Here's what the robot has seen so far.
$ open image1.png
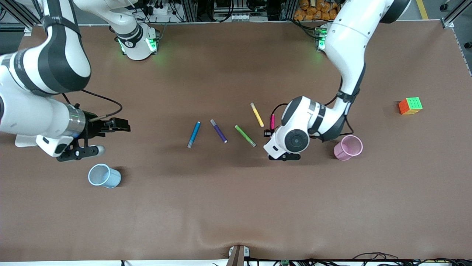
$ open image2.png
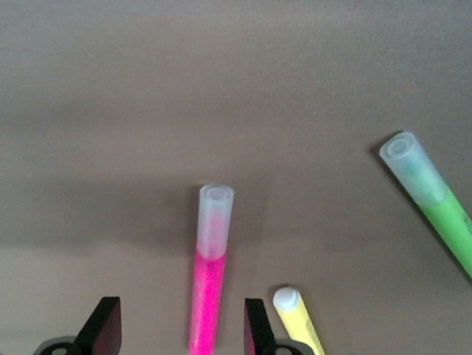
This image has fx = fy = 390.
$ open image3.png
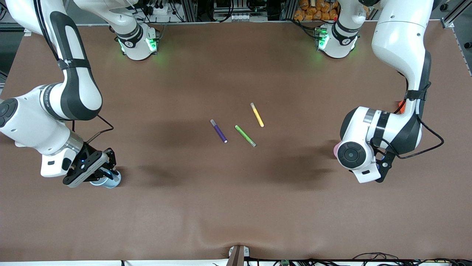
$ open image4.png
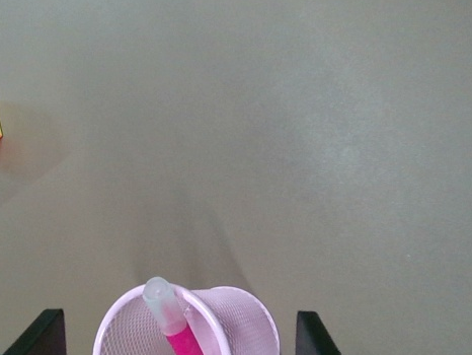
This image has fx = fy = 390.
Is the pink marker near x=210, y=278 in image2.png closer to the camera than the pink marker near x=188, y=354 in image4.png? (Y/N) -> Y.
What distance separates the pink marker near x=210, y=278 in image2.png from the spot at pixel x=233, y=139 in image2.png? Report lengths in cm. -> 7.7
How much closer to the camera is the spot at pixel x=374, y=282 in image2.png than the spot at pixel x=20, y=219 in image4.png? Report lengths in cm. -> 17.7
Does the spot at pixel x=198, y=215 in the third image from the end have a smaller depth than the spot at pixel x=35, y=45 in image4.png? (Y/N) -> Y.
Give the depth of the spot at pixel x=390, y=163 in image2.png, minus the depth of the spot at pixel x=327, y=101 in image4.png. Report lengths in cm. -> -12.7
